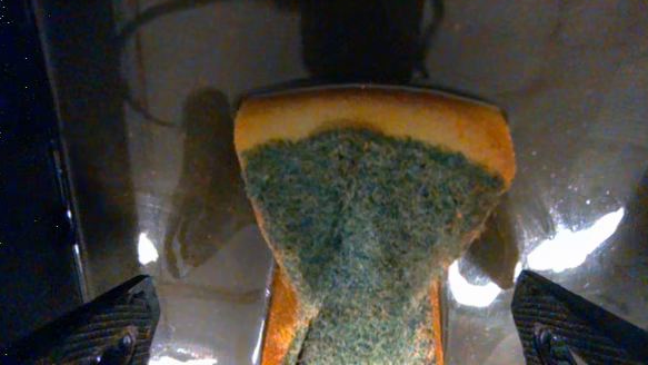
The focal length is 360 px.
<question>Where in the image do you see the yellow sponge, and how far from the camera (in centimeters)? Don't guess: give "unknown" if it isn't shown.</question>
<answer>[364, 220], 7.6 centimetres</answer>
